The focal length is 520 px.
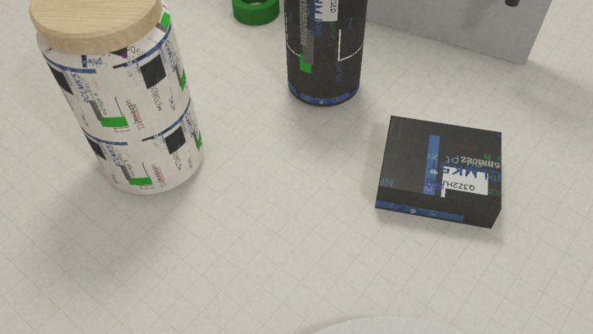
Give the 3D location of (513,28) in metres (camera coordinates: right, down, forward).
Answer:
(0.195, -0.124, 0.463)

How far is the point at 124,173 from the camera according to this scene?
1.241 ft

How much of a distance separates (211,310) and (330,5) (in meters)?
0.228

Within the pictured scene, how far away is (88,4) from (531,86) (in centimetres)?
37.4

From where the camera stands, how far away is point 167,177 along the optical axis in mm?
389

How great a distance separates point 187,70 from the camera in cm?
49.4

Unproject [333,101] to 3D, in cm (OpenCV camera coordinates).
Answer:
(3.2, -5.7, 44.7)

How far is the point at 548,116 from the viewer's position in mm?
446

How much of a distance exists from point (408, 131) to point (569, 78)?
0.189m

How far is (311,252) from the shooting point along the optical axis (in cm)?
36.9

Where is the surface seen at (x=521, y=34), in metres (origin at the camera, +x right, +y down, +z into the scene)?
(0.202, -0.119, 0.464)

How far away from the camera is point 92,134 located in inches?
13.86

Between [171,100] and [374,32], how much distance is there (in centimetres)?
25.6

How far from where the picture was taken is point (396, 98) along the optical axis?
46.4 centimetres

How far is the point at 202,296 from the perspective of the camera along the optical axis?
1.148 feet

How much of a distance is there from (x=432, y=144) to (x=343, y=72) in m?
0.094

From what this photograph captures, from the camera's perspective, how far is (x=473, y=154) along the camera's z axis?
0.385 m

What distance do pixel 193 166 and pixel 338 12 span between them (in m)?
0.160
